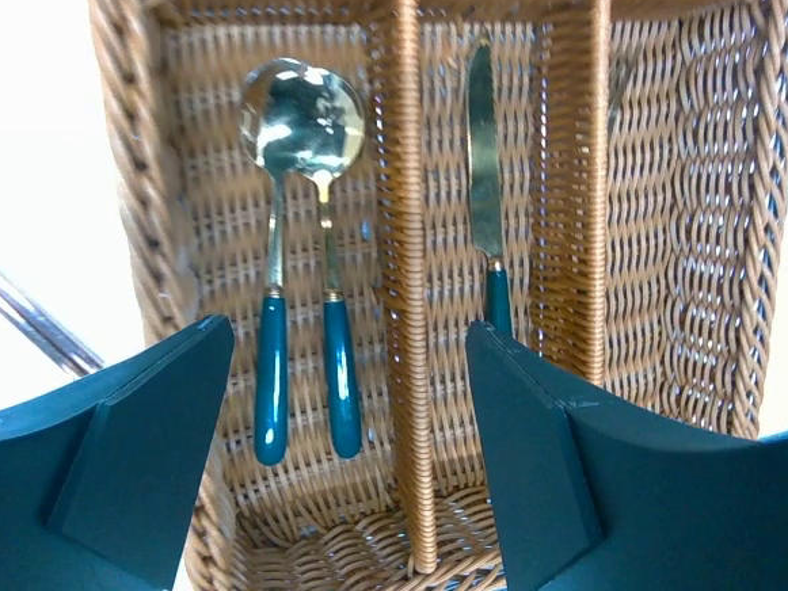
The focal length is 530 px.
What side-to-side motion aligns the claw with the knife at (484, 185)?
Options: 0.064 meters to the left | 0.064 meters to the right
0.064 meters to the right
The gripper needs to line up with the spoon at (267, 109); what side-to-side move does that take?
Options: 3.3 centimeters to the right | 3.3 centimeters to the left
3.3 centimeters to the left
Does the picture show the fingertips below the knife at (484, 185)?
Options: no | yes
yes
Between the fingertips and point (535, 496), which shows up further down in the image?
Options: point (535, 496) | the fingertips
point (535, 496)
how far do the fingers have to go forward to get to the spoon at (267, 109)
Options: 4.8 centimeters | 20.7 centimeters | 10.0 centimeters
10.0 centimeters
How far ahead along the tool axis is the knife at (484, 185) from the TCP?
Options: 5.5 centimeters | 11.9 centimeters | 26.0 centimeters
11.9 centimeters
